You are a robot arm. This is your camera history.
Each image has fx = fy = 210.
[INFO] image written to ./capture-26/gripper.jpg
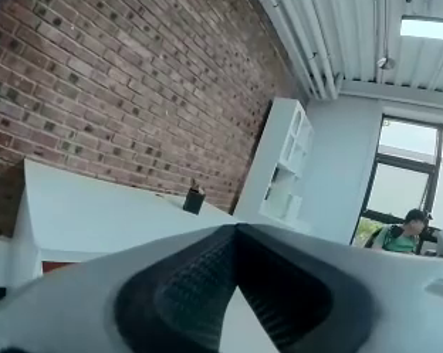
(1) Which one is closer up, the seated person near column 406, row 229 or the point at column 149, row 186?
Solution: The point at column 149, row 186.
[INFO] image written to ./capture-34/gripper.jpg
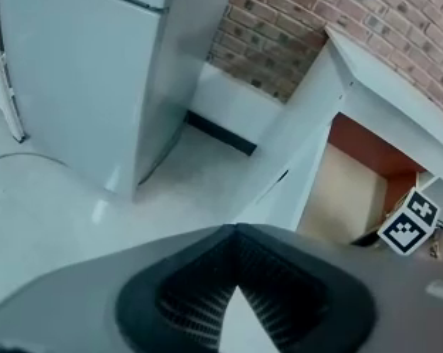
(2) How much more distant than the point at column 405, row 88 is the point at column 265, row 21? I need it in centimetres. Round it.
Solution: 21 cm.
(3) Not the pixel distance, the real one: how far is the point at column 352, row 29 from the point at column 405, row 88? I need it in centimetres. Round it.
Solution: 33 cm.
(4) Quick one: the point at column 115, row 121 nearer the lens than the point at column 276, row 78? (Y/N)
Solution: Y.
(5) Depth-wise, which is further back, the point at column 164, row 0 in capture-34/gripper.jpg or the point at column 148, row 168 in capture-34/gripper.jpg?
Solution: The point at column 148, row 168 in capture-34/gripper.jpg.
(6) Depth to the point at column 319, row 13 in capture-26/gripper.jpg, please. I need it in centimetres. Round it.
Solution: 170 cm.
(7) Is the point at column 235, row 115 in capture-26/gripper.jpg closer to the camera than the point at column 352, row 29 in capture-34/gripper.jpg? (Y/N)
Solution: N.
